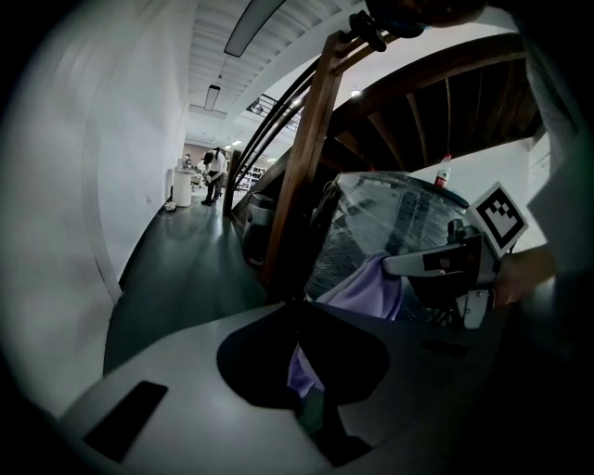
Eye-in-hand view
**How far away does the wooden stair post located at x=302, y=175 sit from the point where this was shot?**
881 mm.

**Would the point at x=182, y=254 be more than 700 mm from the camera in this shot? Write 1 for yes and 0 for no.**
1

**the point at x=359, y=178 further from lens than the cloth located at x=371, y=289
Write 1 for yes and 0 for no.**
1

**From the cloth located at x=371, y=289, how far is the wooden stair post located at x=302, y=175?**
856 mm.

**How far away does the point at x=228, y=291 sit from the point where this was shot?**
1006 mm.

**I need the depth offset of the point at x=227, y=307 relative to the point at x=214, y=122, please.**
-2402 mm.

